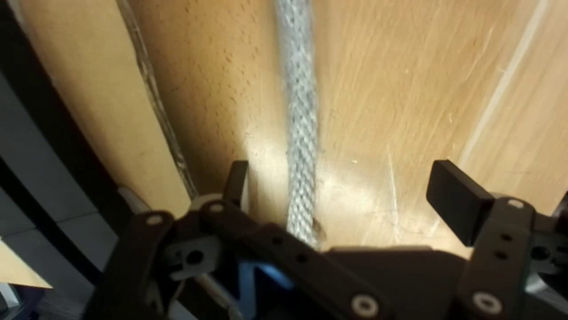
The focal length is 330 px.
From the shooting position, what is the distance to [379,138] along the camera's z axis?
0.204m

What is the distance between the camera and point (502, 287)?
0.071 metres

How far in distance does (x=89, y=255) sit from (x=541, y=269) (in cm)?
20.0

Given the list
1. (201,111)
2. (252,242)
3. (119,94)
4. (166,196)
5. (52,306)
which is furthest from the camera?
(52,306)

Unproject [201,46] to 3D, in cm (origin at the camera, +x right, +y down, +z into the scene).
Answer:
(-4.8, -6.5, 18.5)

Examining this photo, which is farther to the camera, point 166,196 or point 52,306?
point 52,306

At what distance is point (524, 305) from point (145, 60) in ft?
0.501

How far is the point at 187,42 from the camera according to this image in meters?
0.184

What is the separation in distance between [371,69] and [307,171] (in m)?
0.077

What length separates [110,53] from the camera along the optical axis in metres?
0.134

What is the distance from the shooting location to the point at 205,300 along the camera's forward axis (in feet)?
0.678

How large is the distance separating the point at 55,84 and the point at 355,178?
0.568 ft

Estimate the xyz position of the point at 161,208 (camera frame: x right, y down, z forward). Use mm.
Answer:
(-67, 25, 176)

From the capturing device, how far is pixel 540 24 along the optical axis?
165 millimetres

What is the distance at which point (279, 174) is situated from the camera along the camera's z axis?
22.4 cm

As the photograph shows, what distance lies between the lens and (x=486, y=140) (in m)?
0.199

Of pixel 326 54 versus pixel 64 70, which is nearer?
pixel 64 70
